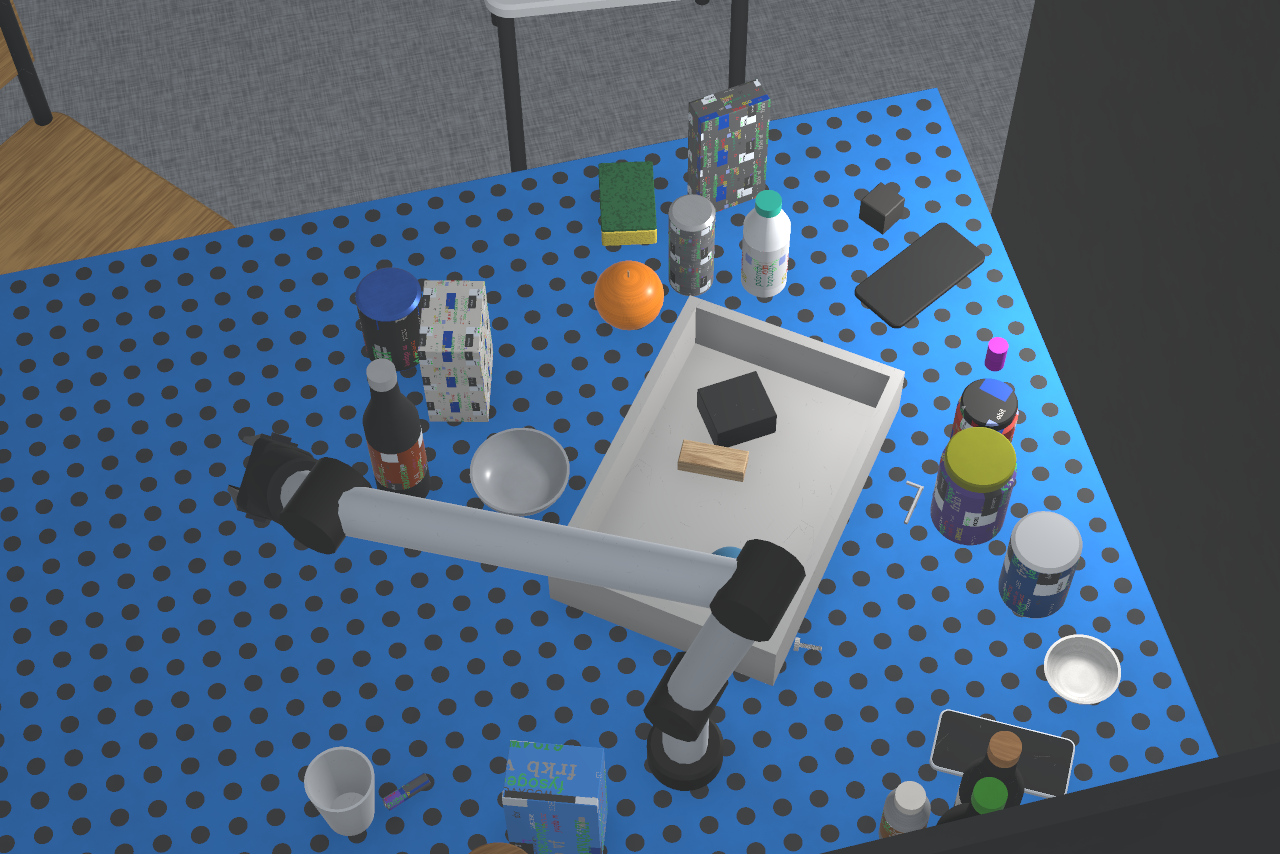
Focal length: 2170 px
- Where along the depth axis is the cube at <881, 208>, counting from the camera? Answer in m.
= 2.57
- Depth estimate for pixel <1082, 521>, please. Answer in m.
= 2.39
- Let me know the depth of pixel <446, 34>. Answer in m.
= 4.00
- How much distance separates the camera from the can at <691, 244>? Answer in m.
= 2.46
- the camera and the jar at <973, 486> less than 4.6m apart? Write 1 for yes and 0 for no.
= 1
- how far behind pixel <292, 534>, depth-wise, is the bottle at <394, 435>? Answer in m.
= 0.32
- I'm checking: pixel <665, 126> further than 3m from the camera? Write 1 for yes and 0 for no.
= 1
